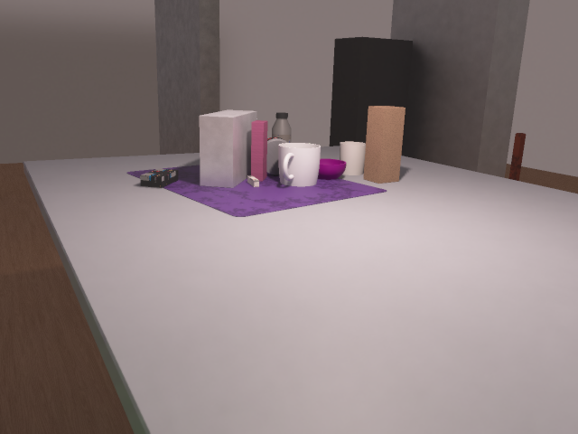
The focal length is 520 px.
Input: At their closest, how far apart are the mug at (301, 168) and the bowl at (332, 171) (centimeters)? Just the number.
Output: 0.6
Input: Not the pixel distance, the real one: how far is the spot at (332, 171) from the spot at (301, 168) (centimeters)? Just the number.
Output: 10.1
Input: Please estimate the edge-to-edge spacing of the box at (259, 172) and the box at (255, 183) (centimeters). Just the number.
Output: 1.2
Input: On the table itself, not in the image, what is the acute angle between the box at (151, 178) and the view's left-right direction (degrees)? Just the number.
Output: 78
